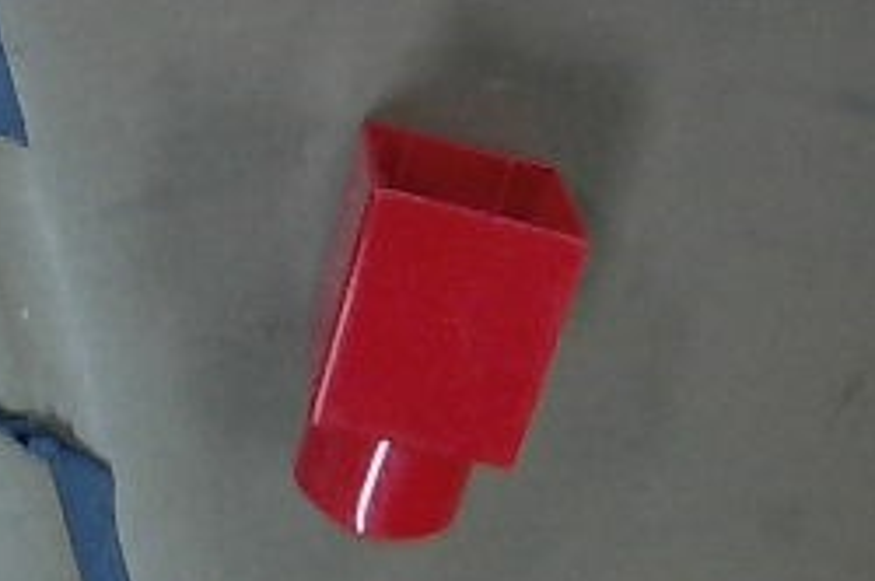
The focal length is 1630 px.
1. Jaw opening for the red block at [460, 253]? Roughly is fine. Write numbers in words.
three centimetres
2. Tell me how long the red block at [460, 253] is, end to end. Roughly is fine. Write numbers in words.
six centimetres
